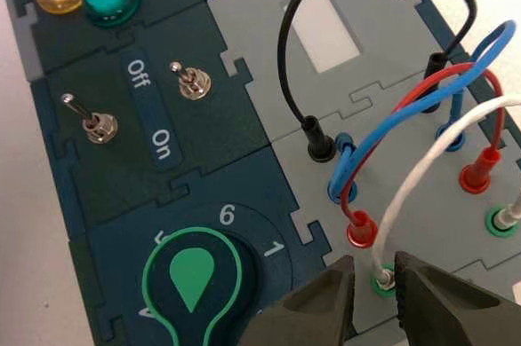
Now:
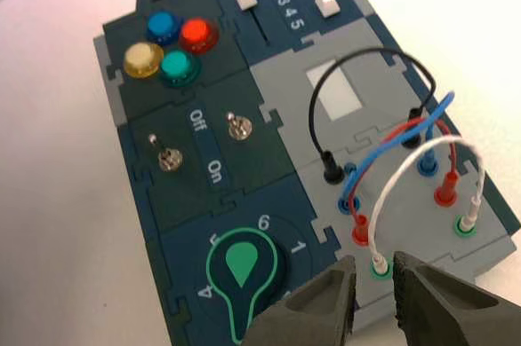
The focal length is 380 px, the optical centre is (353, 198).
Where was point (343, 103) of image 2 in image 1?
[334, 48]
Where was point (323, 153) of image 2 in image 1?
[304, 120]
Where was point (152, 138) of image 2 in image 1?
[68, 98]
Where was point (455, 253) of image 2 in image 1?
[488, 259]
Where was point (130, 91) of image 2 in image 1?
[46, 33]
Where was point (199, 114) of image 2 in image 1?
[140, 64]
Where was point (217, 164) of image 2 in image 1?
[164, 134]
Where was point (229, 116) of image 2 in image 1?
[175, 67]
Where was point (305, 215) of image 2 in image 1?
[283, 204]
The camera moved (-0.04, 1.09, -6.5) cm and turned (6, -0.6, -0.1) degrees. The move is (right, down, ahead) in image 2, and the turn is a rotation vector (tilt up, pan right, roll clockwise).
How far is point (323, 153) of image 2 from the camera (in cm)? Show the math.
Same point in image 1: (304, 120)
Lens distortion: small
Corrected for the turn = (304, 120) rotated by (-6, 0.6, 0.1) degrees = (309, 161)
Parallax in x = 309 - 323 = -14 px
Pixels from centre = 309 - 353 = -44 px
Depth = (focal length * move right - pixels from centre * move ahead) / parallax = (380 * (-0.04) - (-44) * (-6.5)) / (-14) = (-15.2 - 286) / (-14) = -301.2 / (-14) = 21.5 cm
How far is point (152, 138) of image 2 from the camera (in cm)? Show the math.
Same point in image 1: (68, 98)
Lens distortion: small
Corrected for the turn = (68, 98) rotated by (-6, 0.6, 0.1) degrees = (80, 140)
Parallax in x = 80 - 152 = -72 px
Pixels from centre = 80 - 353 = -273 px
Depth = (focal length * move right - pixels from centre * move ahead) / parallax = (380 * (-0.04) - (-273) * (-6.5)) / (-72) = (-15.2 - 1774.5) / (-72) = -1789.7 / (-72) = 24.9 cm
